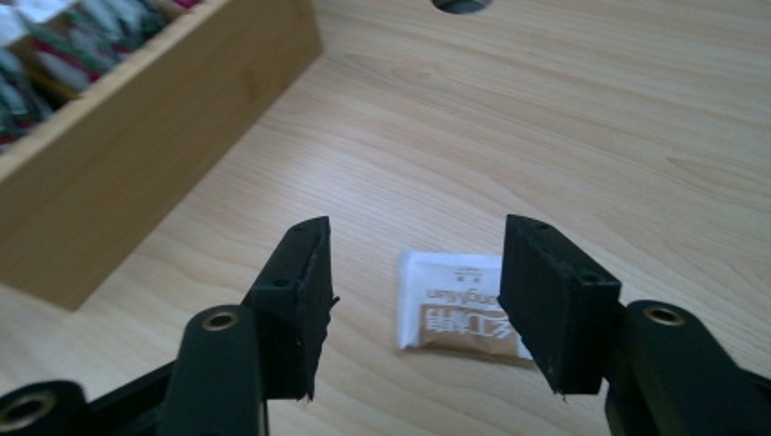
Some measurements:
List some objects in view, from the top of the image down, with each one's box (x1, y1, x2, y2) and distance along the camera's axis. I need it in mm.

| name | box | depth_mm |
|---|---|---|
| wooden box | [0, 0, 322, 309] | 181 |
| white and brown packet | [396, 251, 531, 362] | 187 |

